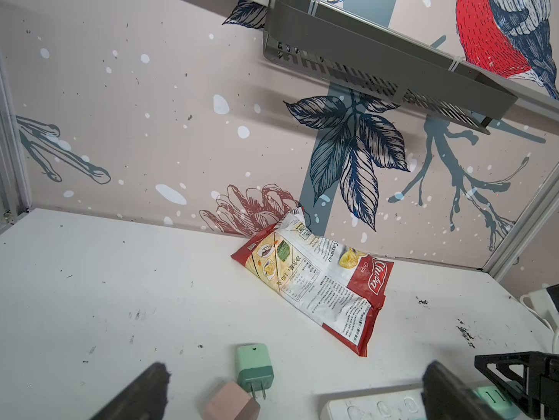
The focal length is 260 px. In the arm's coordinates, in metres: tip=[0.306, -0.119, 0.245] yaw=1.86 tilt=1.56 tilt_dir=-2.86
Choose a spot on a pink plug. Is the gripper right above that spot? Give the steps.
Pink plug: pixel (232, 415)
Spot straight below the gripper: below the image
Offset right in the image ≈ -0.004 m
Offset up in the image ≈ 0.094 m
Image right, in the arm's axes = (cos(yaw), sin(yaw)) = (cos(1.86), sin(1.86)) = (-0.285, 0.958)
Image up, in the arm's axes = (-sin(yaw), cos(yaw)) = (-0.958, -0.285)
Move = offset right × image right + offset up × image up = -0.004 × (-0.285, 0.958) + 0.094 × (-0.958, -0.285) = (-0.089, -0.031) m
Goal = tip + move = (0.306, -0.119) + (-0.089, -0.031) = (0.217, -0.150) m
Length of the move = √((-0.089)² + (-0.031)²) = 0.094 m
Lined up (within 0.02 m)? 0.094 ≥ 0.02, so no
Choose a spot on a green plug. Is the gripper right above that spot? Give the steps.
Green plug: pixel (254, 366)
Spot straight below the gripper: below the image
Offset right in the image ≈ 0.011 m
Offset up in the image ≈ 0.147 m
Image right, in the arm's axes = (cos(yaw), sin(yaw)) = (cos(1.86), sin(1.86)) = (-0.285, 0.958)
Image up, in the arm's axes = (-sin(yaw), cos(yaw)) = (-0.958, -0.285)
Move = offset right × image right + offset up × image up = 0.011 × (-0.285, 0.958) + 0.147 × (-0.958, -0.285) = (-0.144, -0.031) m
Goal = tip + move = (0.306, -0.119) + (-0.144, -0.031) = (0.162, -0.150) m
Length of the move = √((-0.144)² + (-0.031)²) = 0.147 m
Lined up (within 0.02 m)? 0.147 ≥ 0.02, so no
